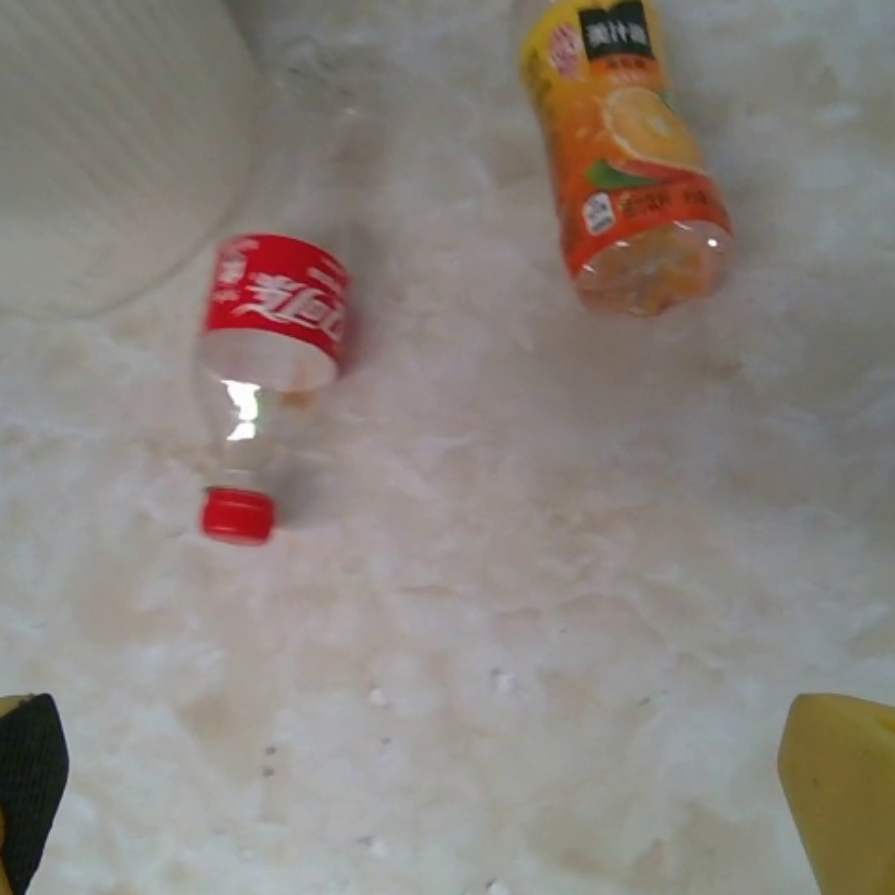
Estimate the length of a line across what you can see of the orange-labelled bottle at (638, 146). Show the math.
True size: about 5.2 cm
Endpoints: (553, 175), (687, 130)
Size in the image = sqrt((687 - 553)^2 + (175 - 130)^2) = 141 px
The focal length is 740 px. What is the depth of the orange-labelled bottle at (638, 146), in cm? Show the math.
Distance = focal length * true size / size in the image = 740 * 5.2 / 141 = 27.3 cm
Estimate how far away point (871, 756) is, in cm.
7.7
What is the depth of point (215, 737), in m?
0.31
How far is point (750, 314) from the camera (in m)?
0.30
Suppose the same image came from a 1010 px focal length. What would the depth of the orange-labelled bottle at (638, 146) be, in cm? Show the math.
Distance = focal length * true size / size in the image = 1010 * 5.2 / 141 = 37.2 cm
